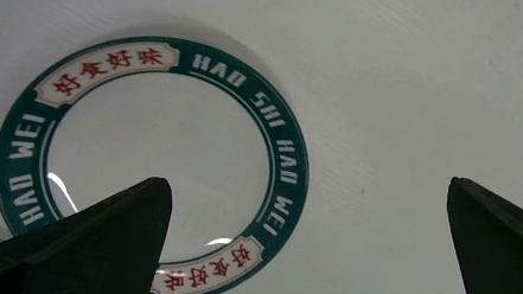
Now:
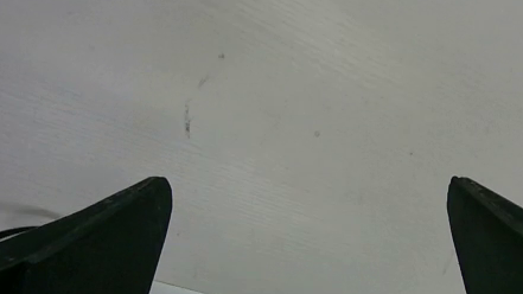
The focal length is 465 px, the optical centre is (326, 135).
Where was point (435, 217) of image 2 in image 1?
[456, 270]
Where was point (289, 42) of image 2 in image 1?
[349, 102]
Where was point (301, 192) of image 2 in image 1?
[335, 237]
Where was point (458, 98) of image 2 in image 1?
[502, 168]
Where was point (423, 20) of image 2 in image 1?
[484, 93]
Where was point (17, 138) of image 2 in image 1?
[87, 167]
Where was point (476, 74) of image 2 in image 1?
out of view
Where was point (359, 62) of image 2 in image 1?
[413, 126]
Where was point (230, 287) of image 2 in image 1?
out of view
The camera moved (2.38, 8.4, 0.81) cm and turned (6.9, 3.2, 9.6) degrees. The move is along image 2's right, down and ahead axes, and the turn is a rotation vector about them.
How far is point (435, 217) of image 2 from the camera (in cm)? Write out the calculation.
In image 1: (456, 270)
Lens distortion: small
With the camera's turn undone = (456, 270) rotated by (-6.9, -3.2, -9.6) degrees = (459, 308)
Shift in y = 308 − 217 = 91 px
Pixels from centre = 308 − 135 = 173 px
Depth = (focal length × move down − pixels from centre × move ahead) / shift = (465 × 8.4 − 173 × 0.81) / 91 = (3906 − 140.13) / 91 = 3765.87 / 91 = 41.4 cm
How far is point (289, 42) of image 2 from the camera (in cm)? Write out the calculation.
In image 1: (349, 102)
Lens distortion: small
With the camera's turn undone = (349, 102) rotated by (-6.9, -3.2, -9.6) degrees = (322, 157)
Shift in y = 157 − 42 = 115 px
Pixels from centre = 157 − 135 = 22 px
Depth = (focal length × move down − pixels from centre × move ahead) / shift = (465 × 8.4 − 22 × 0.81) / 115 = (3906 − 17.82) / 115 = 3888.18 / 115 = 33.8 cm
